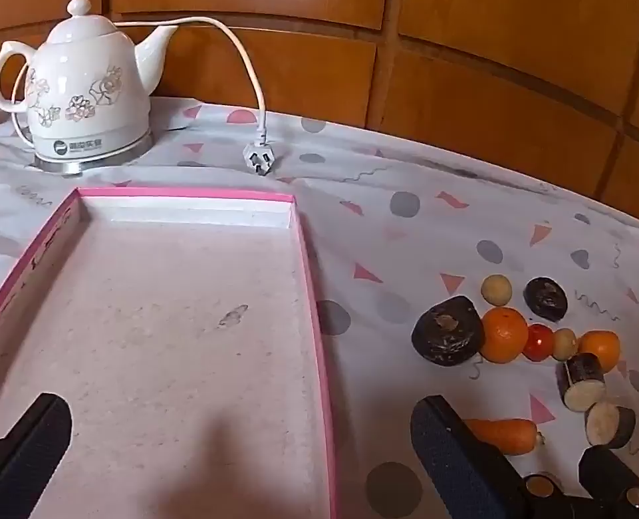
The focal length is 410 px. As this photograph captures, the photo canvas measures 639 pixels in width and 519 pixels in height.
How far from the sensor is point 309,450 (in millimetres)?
184

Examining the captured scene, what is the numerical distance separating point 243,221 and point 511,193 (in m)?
0.367

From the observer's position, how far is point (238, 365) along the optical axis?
0.217 meters

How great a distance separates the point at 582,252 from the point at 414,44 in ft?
1.051

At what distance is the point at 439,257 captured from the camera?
1.173ft

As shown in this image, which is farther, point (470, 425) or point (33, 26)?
point (33, 26)

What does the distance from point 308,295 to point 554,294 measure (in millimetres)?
231

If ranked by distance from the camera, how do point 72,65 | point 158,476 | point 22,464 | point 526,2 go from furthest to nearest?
point 526,2 → point 72,65 → point 158,476 → point 22,464

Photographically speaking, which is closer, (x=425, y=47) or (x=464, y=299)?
(x=464, y=299)

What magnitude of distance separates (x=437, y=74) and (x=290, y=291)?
37.2 centimetres

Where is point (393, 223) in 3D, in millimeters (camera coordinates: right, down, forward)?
(71, -34, 384)

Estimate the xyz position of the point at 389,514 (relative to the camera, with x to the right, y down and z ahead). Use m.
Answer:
(0.039, 0.118, 0.165)

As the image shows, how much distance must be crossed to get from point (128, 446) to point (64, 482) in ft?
0.122

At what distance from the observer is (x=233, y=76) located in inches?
19.33

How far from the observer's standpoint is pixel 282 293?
0.272 meters

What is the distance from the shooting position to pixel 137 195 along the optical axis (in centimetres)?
30.3

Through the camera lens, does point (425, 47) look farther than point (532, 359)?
Yes

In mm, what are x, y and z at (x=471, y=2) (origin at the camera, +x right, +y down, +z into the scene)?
(204, -313, 410)

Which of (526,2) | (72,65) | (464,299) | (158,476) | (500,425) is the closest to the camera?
(158,476)

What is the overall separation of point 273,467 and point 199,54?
493mm

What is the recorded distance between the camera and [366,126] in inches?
20.83

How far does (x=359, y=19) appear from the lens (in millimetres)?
439

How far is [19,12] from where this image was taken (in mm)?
415
